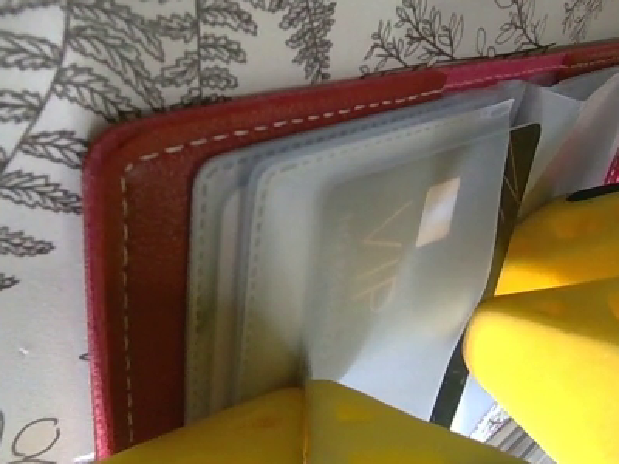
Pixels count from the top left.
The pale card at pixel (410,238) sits 98 millimeters from the camera.
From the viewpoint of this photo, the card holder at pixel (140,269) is 65 millimeters away.
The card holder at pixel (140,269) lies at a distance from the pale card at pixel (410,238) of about 48 millimeters.
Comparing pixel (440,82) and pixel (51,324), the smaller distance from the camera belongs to pixel (51,324).
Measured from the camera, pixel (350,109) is 79 millimeters away.
